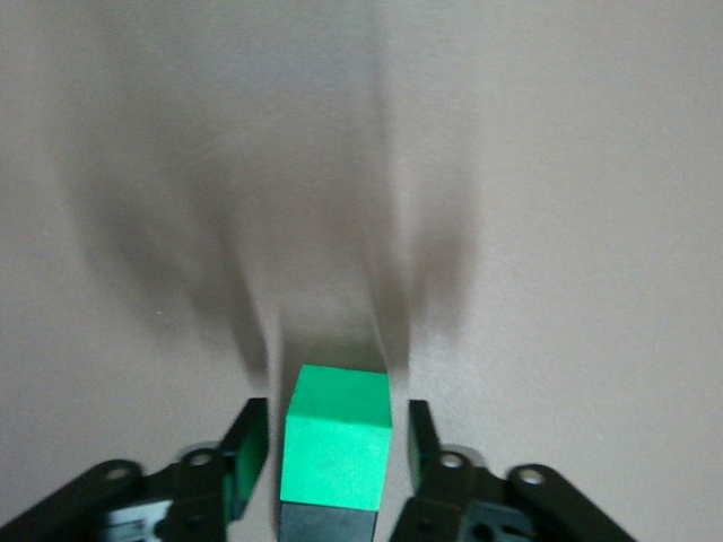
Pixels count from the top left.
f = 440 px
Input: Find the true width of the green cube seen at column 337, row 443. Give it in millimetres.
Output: ~32 millimetres.
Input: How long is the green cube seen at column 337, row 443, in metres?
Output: ~0.045 metres.
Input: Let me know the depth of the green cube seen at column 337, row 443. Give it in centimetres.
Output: ~13.1 centimetres.
